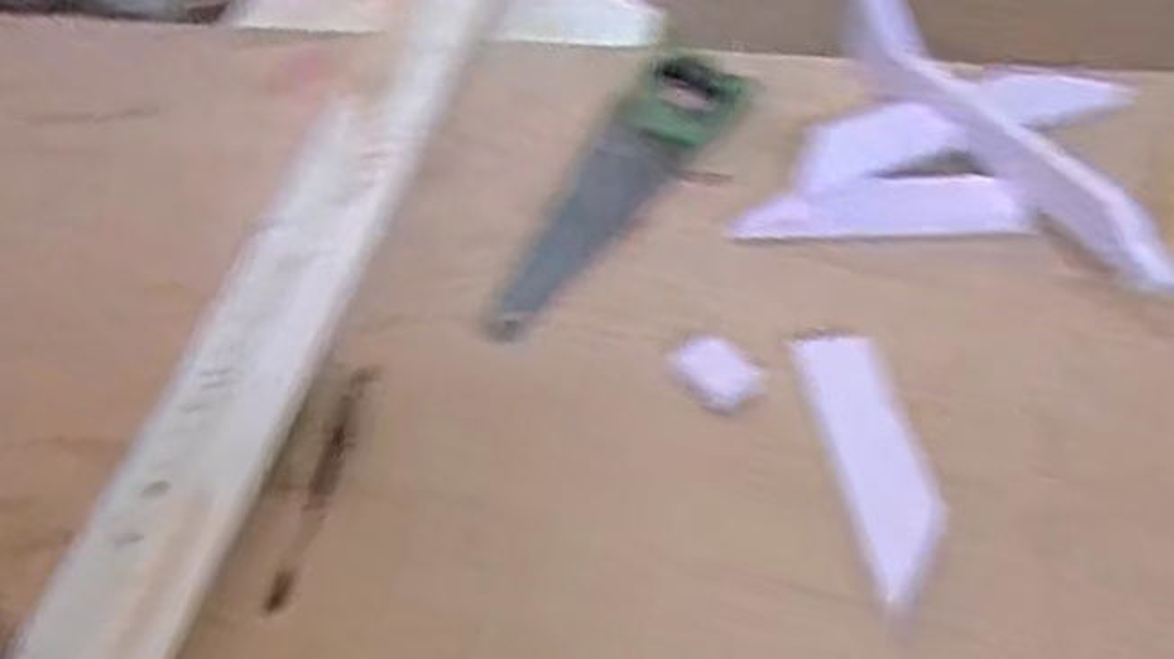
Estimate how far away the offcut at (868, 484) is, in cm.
91.8
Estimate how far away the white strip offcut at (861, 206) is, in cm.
112.7
